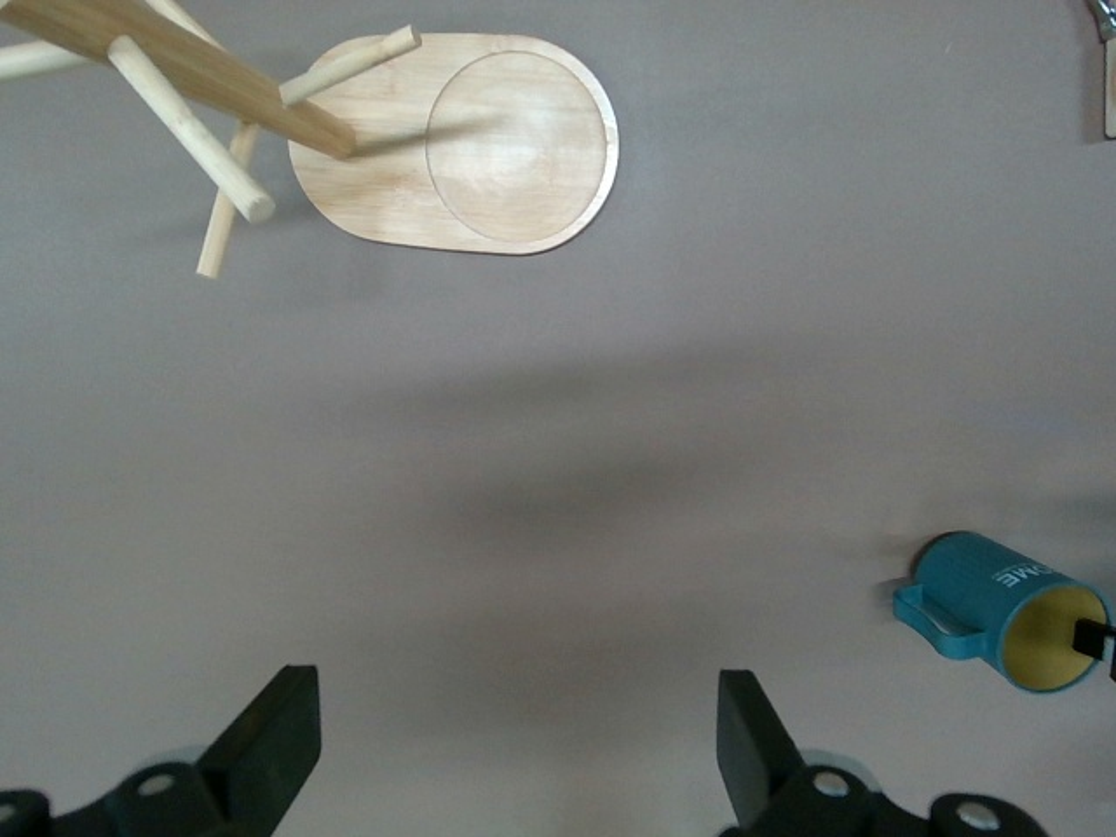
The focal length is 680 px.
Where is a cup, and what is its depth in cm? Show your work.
Location: (993, 600)
Edges: (983, 659), (1030, 558)
Apparent span = √((1030 − 983)² + (659 − 558)²) = 111 px
Physical span ≈ 7.8 cm
Depth = focal length × physical span ÷ apparent span = 680 × 7.8 ÷ 111 = 47.8 cm
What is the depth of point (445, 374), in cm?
49.0
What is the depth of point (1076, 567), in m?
0.53
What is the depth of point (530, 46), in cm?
43.0
